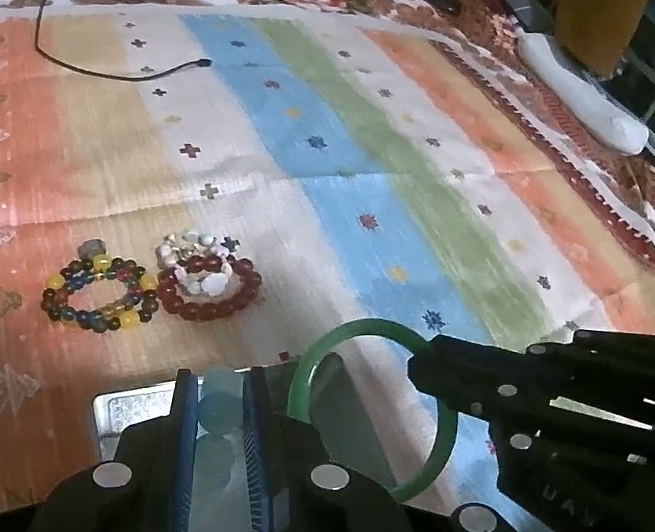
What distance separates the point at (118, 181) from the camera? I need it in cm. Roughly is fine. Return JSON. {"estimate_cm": 39}
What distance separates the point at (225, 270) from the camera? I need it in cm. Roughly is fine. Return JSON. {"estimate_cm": 37}
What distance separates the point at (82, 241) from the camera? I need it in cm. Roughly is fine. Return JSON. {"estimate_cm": 33}
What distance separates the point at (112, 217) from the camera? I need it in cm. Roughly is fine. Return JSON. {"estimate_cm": 36}
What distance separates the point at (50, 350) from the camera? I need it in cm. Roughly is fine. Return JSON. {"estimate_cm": 27}
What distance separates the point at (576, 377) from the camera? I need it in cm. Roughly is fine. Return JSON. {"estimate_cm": 18}
